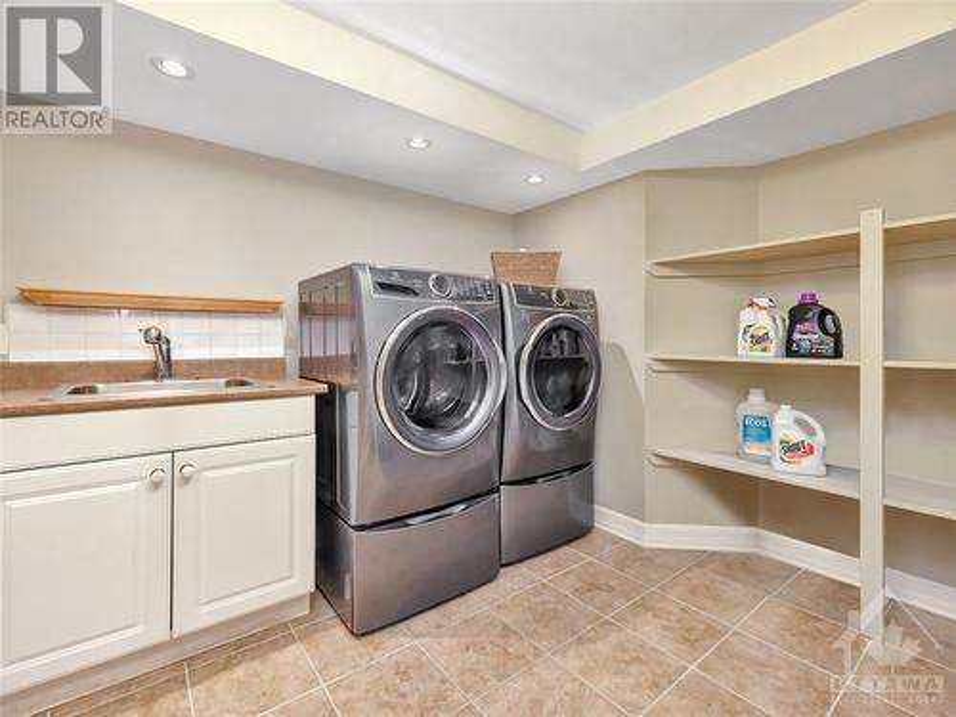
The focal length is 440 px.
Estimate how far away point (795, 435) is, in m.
1.87
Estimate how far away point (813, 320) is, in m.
1.85
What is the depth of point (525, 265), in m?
2.36
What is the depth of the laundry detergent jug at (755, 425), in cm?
207.4
